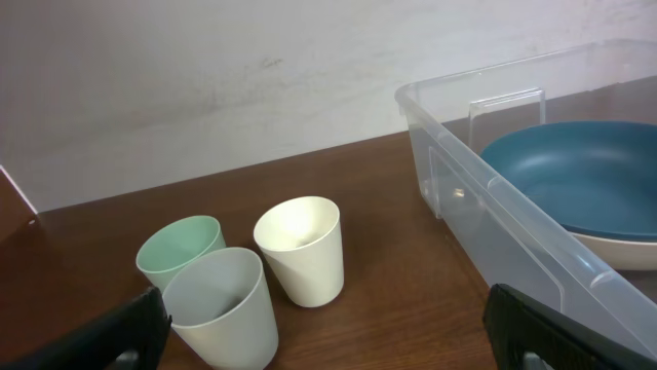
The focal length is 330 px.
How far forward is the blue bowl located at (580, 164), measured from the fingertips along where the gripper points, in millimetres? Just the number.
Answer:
280
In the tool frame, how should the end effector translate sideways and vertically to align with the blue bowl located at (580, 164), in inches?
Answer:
right by 11.3, then down by 2.9
